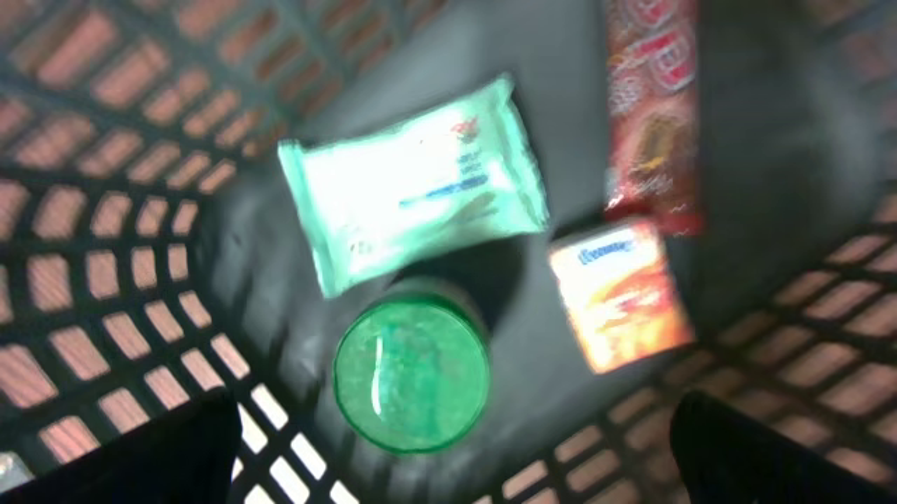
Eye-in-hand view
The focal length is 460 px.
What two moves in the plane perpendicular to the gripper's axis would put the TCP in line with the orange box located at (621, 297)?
To center the orange box located at (621, 297) on the tool axis, the gripper moves 87 mm right and 52 mm down.
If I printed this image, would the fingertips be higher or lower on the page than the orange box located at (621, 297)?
The fingertips are lower in the image.
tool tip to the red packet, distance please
The gap is 212 mm.
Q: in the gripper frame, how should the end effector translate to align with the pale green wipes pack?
The move is 20 mm left and 0 mm up.
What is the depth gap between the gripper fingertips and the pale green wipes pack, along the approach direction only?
159 mm more.
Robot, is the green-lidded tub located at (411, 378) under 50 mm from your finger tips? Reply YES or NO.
NO
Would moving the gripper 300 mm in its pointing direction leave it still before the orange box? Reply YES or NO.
NO
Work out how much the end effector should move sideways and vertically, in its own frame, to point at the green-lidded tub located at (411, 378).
To line the gripper up with the green-lidded tub located at (411, 378) in its own frame, it should move 16 mm left and 50 mm down.
